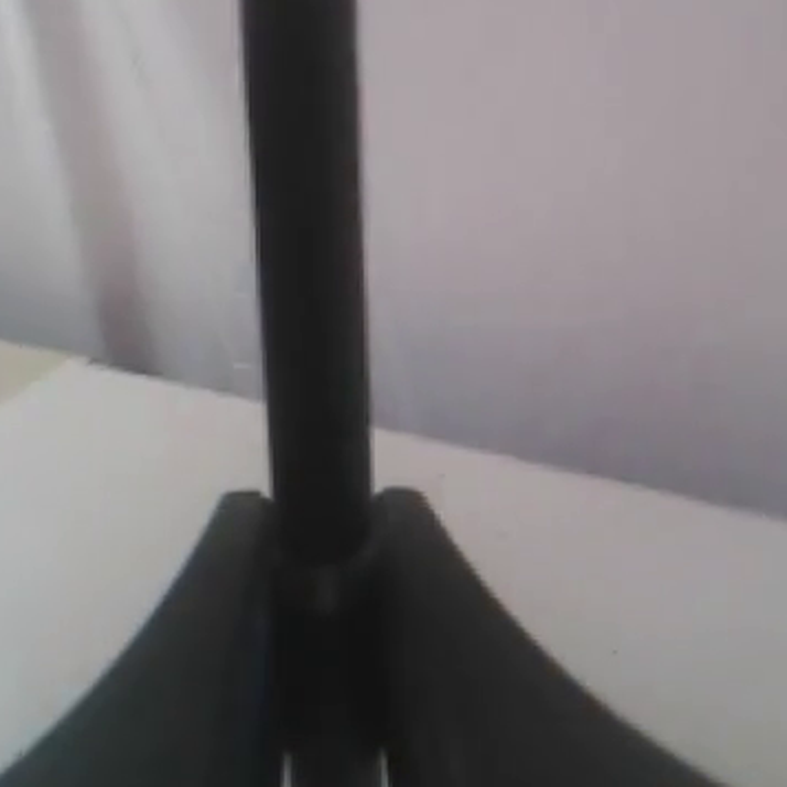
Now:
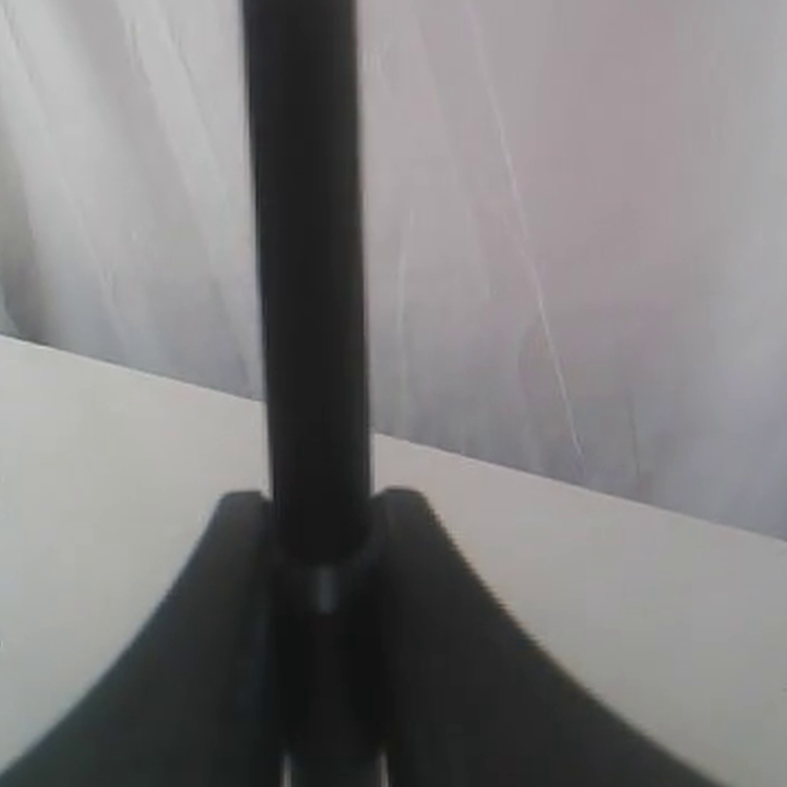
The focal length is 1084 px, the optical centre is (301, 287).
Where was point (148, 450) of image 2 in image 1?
hidden
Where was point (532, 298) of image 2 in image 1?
[708, 323]
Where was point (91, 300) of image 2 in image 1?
[203, 330]
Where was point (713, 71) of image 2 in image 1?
out of view
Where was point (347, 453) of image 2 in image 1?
on the gripper
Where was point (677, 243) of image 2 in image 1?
out of view
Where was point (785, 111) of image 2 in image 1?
out of view
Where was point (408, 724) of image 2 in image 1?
on the gripper
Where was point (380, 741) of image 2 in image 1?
on the gripper
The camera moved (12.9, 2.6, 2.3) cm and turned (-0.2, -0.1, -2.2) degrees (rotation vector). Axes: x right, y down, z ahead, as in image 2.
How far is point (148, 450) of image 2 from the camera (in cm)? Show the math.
In image 1: hidden, so can't triangulate
Depth ≈ 85.2 cm
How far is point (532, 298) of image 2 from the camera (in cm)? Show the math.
In image 1: (708, 323)
Lens distortion: small
Corrected for the turn = (708, 323) rotated by (0.2, 0.1, 2.2) degrees = (708, 335)
Disparity in x = 708 − 532 = 176 px
Pixels from centre = 708 − 301 = 407 px
Depth = (focal length × move right − pixels from centre × move ahead) / disparity = (1084 × 12.9 − 407 × 2.3) / 176 = (13983.6 − 936.1) / 176 = 13047.5 / 176 = 74.1 cm
